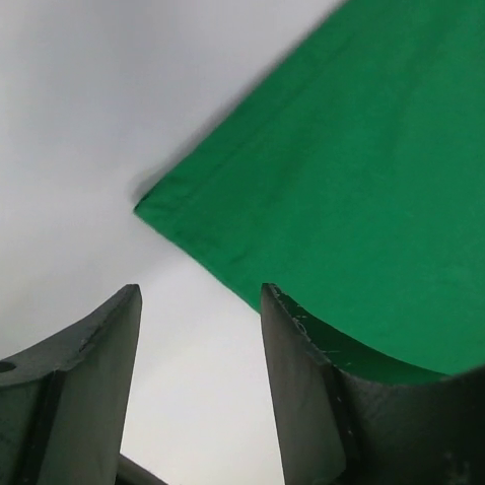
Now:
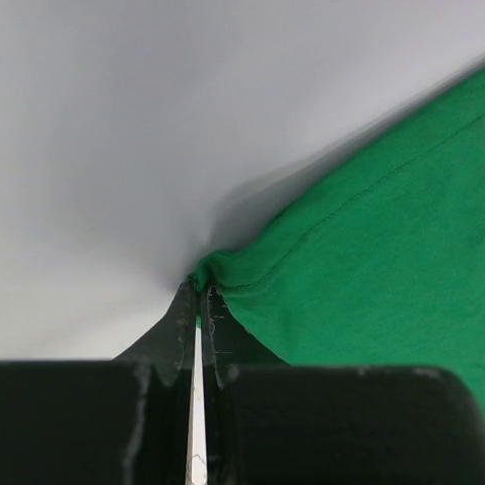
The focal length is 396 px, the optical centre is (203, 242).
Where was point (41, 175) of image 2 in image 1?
[58, 115]
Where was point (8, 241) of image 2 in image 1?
[39, 169]
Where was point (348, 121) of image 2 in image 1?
[255, 60]
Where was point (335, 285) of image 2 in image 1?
[283, 196]
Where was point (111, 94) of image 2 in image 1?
[97, 55]
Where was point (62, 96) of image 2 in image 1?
[68, 59]
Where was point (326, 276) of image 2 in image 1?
[273, 188]
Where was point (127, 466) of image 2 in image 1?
on the gripper
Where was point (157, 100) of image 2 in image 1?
[126, 56]
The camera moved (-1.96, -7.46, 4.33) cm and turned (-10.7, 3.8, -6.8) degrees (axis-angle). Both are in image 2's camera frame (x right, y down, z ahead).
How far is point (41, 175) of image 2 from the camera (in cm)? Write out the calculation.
Match in image 1: (58, 115)
Lens distortion: small
Without the rotation = (58, 115) rotated by (10.7, -3.8, 6.8) degrees = (36, 2)
Shift in y = 2 - 175 = -173 px
Pixels from centre = 2 - 242 = -240 px
Depth = (focal length × move down - pixels from centre × move ahead) / shift = (396 × (-7.46) - (-240) × 4.33) / (-173) = (-2954.16 - (-1039.2)) / (-173) = -1914.96 / (-173) = 11.1 cm
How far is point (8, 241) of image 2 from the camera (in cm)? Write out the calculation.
Match in image 1: (39, 169)
Lens distortion: small
Without the rotation = (39, 169) rotated by (10.7, -3.8, 6.8) degrees = (12, 62)
Shift in y = 62 - 241 = -179 px
Pixels from centre = 62 - 242 = -180 px
Depth = (focal length × move down - pixels from centre × move ahead) / shift = (396 × (-7.46) - (-180) × 4.33) / (-179) = (-2954.16 - (-779.4)) / (-179) = -2174.76 / (-179) = 12.1 cm
